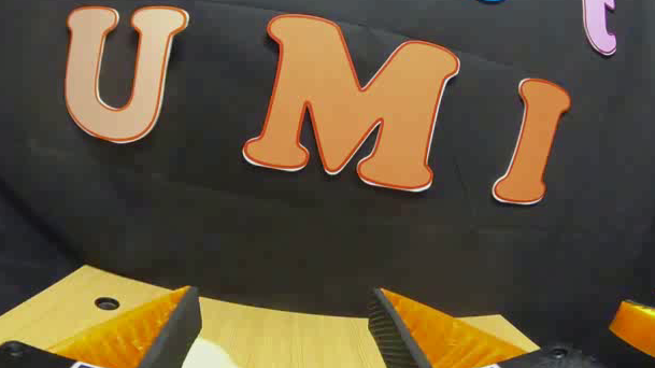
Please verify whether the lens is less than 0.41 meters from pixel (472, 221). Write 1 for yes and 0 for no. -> 0
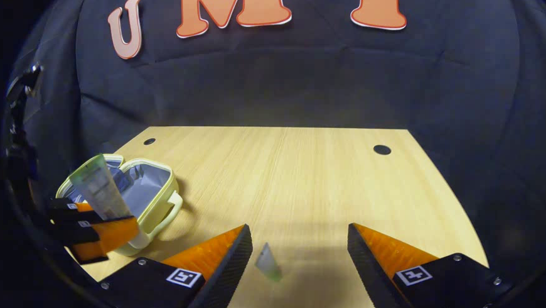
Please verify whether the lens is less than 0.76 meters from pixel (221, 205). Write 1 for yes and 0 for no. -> 1
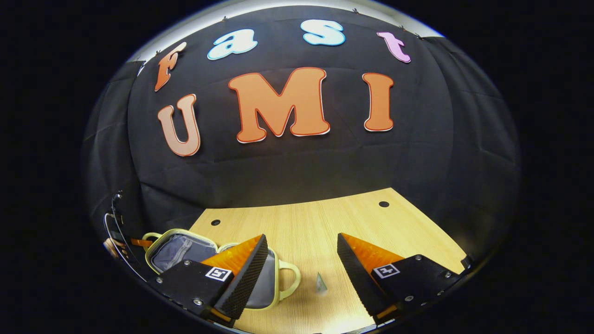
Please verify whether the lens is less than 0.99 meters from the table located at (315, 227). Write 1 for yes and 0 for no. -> 1
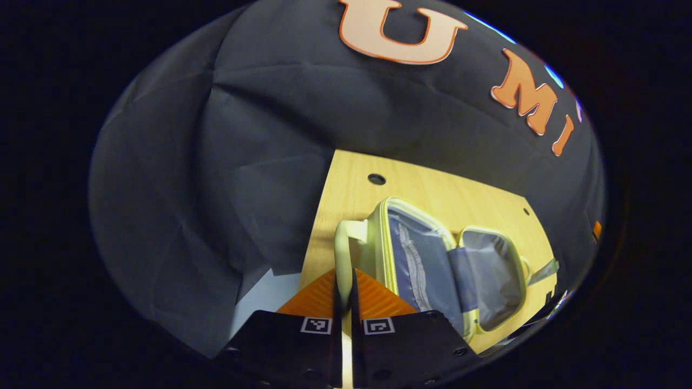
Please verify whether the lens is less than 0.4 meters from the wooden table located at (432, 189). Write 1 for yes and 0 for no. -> 0
